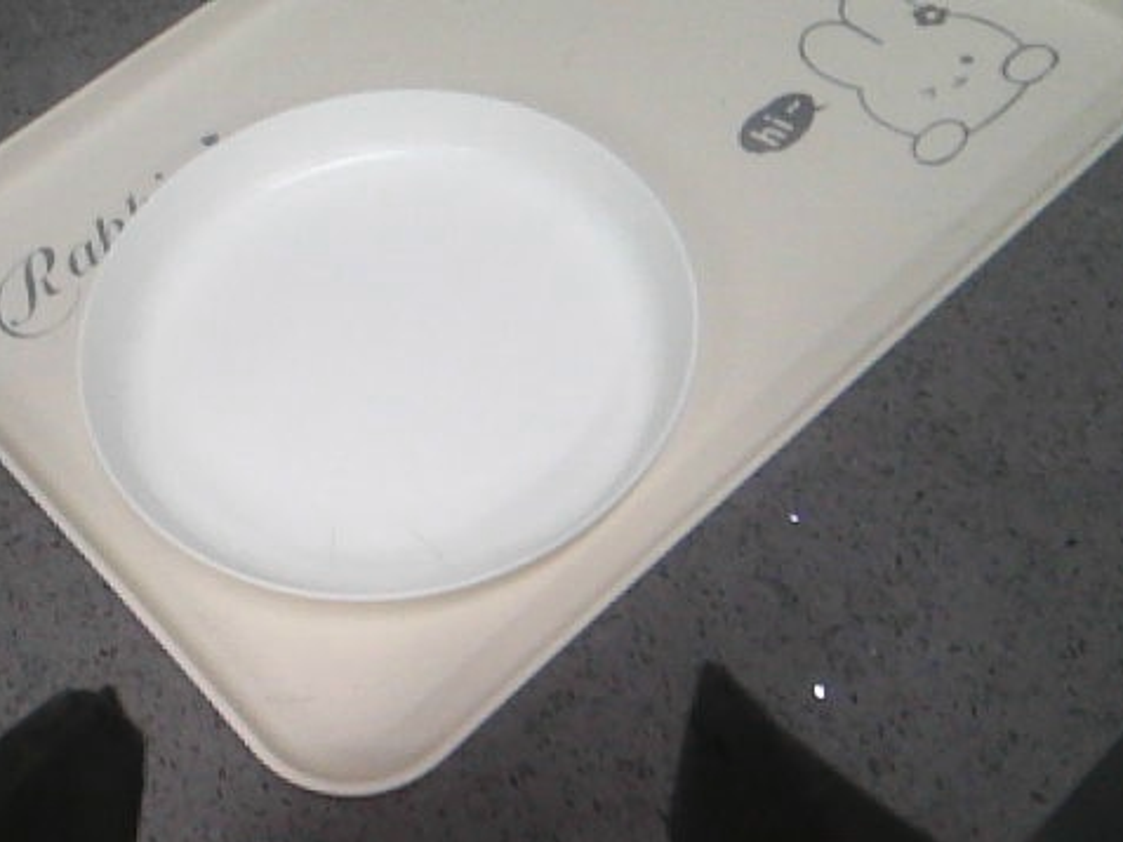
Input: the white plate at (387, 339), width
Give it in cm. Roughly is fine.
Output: 18 centimetres wide.
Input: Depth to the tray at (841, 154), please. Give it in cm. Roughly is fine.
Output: It's 37 centimetres away.
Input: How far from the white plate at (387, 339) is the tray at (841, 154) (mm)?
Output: About 160 millimetres, straight-line.
